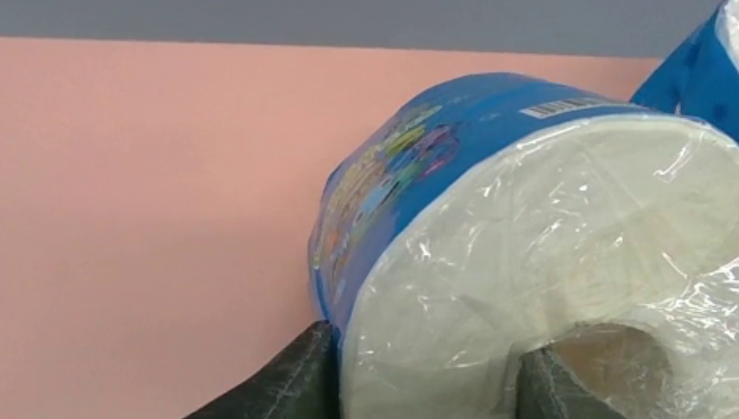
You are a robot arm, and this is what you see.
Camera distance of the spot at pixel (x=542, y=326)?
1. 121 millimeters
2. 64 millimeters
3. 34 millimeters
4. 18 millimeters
1
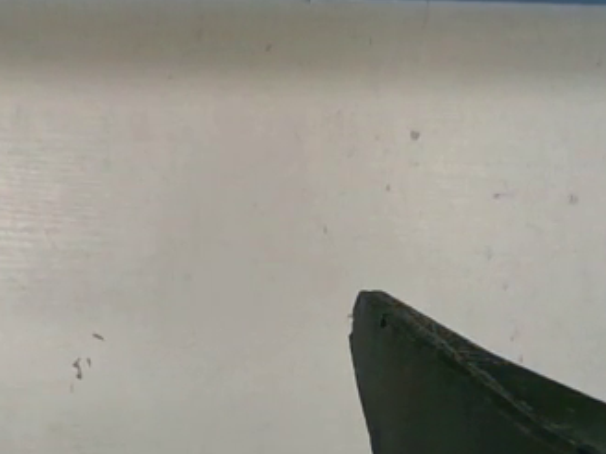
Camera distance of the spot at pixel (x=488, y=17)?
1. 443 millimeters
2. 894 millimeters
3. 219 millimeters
1
